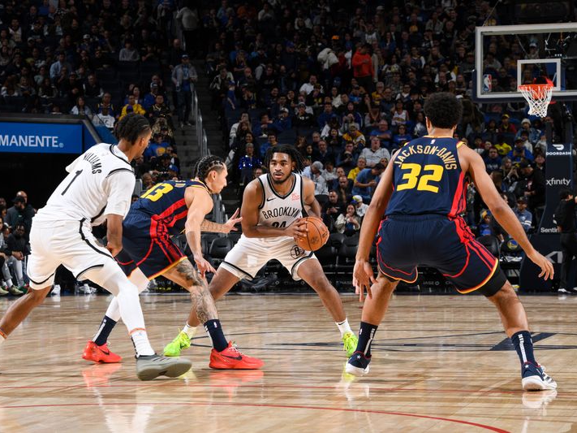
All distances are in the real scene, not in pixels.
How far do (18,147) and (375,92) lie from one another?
802cm

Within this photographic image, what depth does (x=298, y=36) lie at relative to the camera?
912 inches

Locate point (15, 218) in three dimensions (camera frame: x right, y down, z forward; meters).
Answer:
(-5.26, 0.05, 17.66)

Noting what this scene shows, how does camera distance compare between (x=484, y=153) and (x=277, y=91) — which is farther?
(x=277, y=91)

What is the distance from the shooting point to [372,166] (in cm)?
1826

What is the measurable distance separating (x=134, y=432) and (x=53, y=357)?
333cm

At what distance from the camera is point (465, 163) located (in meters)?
5.53

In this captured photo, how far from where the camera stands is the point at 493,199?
5354 millimetres

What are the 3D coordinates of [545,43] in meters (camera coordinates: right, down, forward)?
(4.22, -2.84, 15.15)

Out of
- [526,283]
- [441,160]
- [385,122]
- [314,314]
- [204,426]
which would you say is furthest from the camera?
[385,122]

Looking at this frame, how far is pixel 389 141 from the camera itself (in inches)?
757

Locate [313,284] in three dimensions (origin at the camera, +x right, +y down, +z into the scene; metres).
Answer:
(0.20, 0.54, 7.27)

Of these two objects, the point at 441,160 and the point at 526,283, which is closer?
the point at 441,160

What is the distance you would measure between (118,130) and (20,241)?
1146 cm

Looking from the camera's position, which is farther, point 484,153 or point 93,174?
point 484,153

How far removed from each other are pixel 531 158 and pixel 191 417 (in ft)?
48.9

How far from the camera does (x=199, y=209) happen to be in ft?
23.3

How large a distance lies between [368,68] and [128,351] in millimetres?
14700

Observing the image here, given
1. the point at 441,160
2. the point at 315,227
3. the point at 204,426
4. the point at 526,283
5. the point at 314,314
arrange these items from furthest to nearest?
1. the point at 526,283
2. the point at 314,314
3. the point at 315,227
4. the point at 441,160
5. the point at 204,426

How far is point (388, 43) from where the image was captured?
22.3 m

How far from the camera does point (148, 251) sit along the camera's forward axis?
7085 mm

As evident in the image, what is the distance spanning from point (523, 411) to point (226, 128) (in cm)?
1703

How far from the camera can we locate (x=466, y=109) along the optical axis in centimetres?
1891
